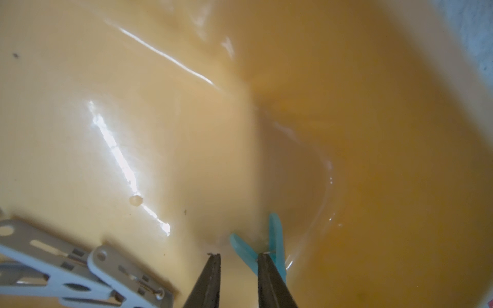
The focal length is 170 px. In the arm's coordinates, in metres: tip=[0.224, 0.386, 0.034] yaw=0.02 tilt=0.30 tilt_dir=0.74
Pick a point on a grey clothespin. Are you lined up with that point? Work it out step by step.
Grey clothespin: pixel (80, 277)
Going straight down, the gripper lands at: (236, 247)
Error right in the picture ≈ -0.079 m
Error up in the picture ≈ 0.002 m
Picture right, in the arm's axes = (cos(yaw), sin(yaw)) = (cos(0.02), sin(0.02)) = (1.000, 0.020)
Picture up, in the arm's axes = (-sin(yaw), cos(yaw)) = (-0.020, 1.000)
Move = error right × picture right + error up × picture up = -0.079 × (1.000, 0.020) + 0.002 × (-0.020, 1.000) = (-0.079, 0.000) m
Target = tip + move = (0.224, 0.386) + (-0.079, 0.000) = (0.145, 0.386) m
Distance to move = √((-0.079)² + 0.000²) = 0.079 m
Lined up (within 0.02 m)? 0.079 ≥ 0.02, so no
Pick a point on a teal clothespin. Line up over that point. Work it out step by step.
Teal clothespin: pixel (275, 239)
Going straight down, the gripper lands at: (236, 247)
Error right in the picture ≈ 0.024 m
Error up in the picture ≈ 0.003 m
Picture right, in the arm's axes = (cos(yaw), sin(yaw)) = (cos(0.02), sin(0.02)) = (1.000, 0.020)
Picture up, in the arm's axes = (-sin(yaw), cos(yaw)) = (-0.020, 1.000)
Move = error right × picture right + error up × picture up = 0.024 × (1.000, 0.020) + 0.003 × (-0.020, 1.000) = (0.024, 0.003) m
Target = tip + move = (0.224, 0.386) + (0.024, 0.003) = (0.248, 0.389) m
Distance to move = √(0.024² + 0.003²) = 0.024 m
Lined up before moving (within 0.02 m)? 0.024 ≥ 0.02, so no
